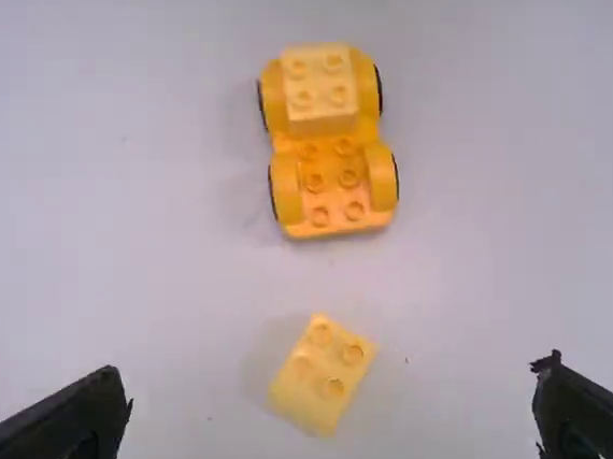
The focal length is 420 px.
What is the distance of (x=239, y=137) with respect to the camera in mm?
231

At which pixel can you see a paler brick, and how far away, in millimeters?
[319,86], 192 millimeters

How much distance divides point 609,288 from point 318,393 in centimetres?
15.1

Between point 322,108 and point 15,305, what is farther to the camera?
point 15,305

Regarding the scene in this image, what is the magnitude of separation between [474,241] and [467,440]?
0.094m

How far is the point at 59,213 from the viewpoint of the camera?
0.746 feet

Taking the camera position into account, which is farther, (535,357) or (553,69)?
(553,69)

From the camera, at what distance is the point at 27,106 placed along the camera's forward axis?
24.5 cm

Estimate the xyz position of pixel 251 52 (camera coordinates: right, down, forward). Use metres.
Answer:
(-0.032, -0.102, 0.244)

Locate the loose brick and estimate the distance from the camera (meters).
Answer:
(322, 375), 0.179 meters

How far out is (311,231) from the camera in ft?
0.641

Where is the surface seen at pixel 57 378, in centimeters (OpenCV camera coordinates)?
(-12.0, 7.2, 20.6)

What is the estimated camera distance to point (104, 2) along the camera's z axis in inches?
10.21

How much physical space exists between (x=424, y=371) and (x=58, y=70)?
26.0 cm

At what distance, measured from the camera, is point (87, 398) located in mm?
82

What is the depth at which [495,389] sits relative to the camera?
0.622 ft

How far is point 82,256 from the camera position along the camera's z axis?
0.221 metres

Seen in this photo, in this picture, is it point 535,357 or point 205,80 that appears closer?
point 535,357

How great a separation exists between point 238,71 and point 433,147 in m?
0.118
